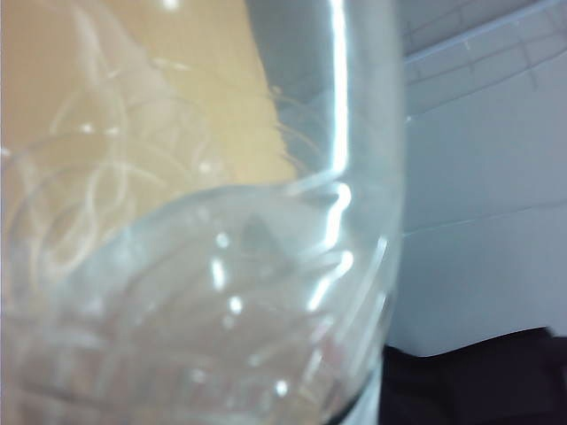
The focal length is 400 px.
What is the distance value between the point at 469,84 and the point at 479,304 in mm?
802

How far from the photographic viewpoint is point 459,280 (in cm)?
152.6

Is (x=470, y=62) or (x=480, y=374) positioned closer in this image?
(x=480, y=374)

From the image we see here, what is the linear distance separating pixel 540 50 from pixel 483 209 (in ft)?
1.816

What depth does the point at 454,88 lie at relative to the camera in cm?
144.4

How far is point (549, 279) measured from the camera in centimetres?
141.9

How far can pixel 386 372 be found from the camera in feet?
4.051

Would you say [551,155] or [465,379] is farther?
[551,155]

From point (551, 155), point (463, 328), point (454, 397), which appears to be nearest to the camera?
point (454, 397)

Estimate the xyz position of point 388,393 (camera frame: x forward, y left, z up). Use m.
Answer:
(1.159, -0.286, -0.522)

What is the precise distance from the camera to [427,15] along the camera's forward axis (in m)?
1.444

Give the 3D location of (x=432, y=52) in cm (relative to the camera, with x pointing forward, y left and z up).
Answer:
(145.5, -51.8, 57.0)

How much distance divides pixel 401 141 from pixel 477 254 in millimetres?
504

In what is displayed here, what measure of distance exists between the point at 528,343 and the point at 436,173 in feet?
2.139

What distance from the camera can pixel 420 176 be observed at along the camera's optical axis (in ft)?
5.013

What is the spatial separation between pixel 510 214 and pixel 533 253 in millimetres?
157

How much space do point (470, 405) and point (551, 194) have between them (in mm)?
798

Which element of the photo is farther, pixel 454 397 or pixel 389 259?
pixel 389 259

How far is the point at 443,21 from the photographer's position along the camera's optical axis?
1427 mm

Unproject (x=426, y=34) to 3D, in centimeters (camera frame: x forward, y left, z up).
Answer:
(145.4, -49.5, 63.3)

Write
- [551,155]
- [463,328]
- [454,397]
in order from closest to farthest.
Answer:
[454,397]
[551,155]
[463,328]

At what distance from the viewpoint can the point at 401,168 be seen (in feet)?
5.057

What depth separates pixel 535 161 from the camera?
4.538 ft
